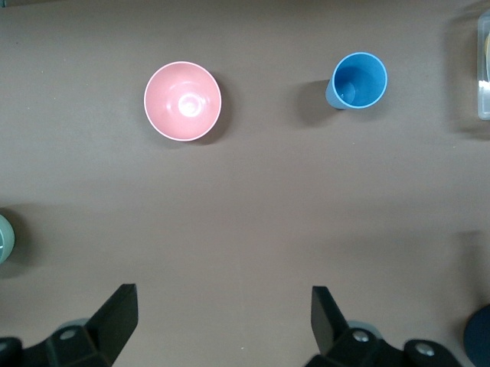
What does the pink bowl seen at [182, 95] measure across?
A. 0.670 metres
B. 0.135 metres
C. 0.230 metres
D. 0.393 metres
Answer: B. 0.135 metres
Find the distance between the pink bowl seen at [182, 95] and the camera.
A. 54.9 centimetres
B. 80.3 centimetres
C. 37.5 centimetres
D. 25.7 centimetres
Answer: A. 54.9 centimetres
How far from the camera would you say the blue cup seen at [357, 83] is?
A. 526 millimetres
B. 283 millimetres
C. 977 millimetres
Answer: A. 526 millimetres
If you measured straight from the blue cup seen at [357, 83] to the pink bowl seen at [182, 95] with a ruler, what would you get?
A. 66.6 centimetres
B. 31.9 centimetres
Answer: B. 31.9 centimetres
